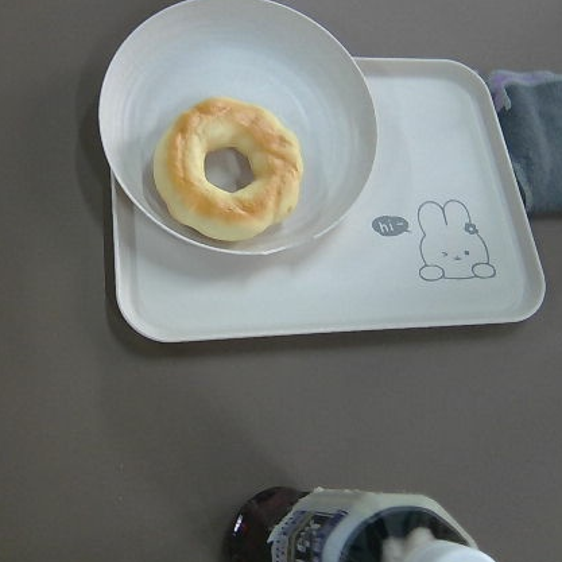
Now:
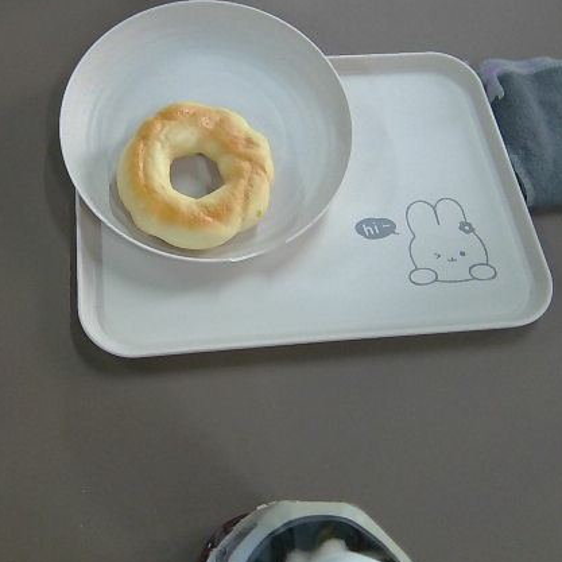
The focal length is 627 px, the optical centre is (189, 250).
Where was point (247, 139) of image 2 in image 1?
[280, 137]
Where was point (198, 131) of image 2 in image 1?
[234, 127]
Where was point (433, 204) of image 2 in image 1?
[442, 205]
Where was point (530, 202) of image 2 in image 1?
[528, 208]
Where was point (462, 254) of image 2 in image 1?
[466, 253]
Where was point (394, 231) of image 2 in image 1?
[406, 229]
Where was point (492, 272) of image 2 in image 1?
[492, 271]
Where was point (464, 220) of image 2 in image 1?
[469, 221]
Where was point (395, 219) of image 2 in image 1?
[408, 218]
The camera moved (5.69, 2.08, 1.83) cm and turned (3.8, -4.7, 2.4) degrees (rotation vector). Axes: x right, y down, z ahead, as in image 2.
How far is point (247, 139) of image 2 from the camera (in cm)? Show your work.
Match in image 1: (280, 137)
Lens distortion: small
Without the rotation = (280, 137) rotated by (-3.8, 4.7, -2.4) degrees = (328, 173)
Shift in x = 328 - 247 = 81 px
Pixels from centre = 328 - 189 = 139 px
Depth = (focal length * move right - pixels from centre * move ahead) / shift = (627 * 5.69 - 139 * 1.83) / 81 = (3567.63 - 254.37) / 81 = 3313.26 / 81 = 40.9 cm
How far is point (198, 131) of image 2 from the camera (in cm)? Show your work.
Match in image 1: (234, 127)
Lens distortion: small
Without the rotation = (234, 127) rotated by (-3.8, 4.7, -2.4) degrees = (281, 166)
Shift in x = 281 - 198 = 83 px
Pixels from centre = 281 - 189 = 92 px
Depth = (focal length * move right - pixels from centre * move ahead) / shift = (627 * 5.69 - 92 * 1.83) / 83 = (3567.63 - 168.36) / 83 = 3399.27 / 83 = 41.0 cm
